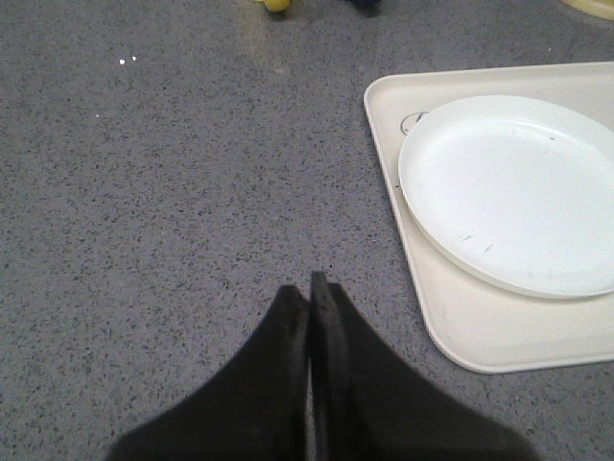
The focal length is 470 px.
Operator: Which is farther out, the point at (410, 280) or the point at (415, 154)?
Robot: The point at (415, 154) is farther.
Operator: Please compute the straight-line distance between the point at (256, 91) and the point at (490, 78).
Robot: They're about 8.3 inches apart.
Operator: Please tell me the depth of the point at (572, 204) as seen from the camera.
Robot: I'd estimate 13.5 inches.
